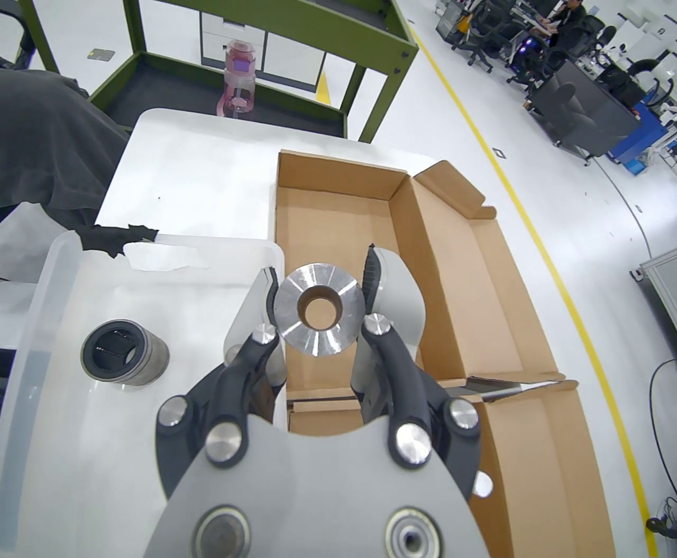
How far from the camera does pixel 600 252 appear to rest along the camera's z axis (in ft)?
6.189

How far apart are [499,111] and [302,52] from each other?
2.280 meters

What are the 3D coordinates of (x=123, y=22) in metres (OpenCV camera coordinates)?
(-1.366, -1.623, 1.471)

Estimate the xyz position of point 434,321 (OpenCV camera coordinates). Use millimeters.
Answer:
(137, 71, 336)

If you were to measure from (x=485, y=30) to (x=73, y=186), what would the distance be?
4554 mm

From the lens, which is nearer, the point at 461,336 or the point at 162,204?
the point at 461,336

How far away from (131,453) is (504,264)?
0.622m

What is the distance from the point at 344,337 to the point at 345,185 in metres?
0.360

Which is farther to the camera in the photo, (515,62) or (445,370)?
(515,62)

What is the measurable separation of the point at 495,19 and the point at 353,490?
4.637 metres

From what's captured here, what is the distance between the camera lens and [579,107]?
7.711 feet

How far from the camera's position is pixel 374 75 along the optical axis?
81.03 inches

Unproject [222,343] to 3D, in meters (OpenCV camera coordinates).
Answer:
(-0.129, 0.088, 0.297)

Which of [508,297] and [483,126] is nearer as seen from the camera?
[508,297]

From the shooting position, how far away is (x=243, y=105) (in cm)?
65.4

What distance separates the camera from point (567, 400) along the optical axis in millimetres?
373

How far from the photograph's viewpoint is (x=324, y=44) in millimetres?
406

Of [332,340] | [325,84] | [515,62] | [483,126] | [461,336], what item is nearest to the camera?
[332,340]

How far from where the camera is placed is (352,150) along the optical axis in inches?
20.11

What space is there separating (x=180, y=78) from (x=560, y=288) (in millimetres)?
2141

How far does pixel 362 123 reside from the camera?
1.659m

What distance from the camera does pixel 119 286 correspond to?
0.291 meters

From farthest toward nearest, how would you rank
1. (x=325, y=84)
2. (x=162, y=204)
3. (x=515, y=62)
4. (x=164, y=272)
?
(x=515, y=62), (x=325, y=84), (x=162, y=204), (x=164, y=272)
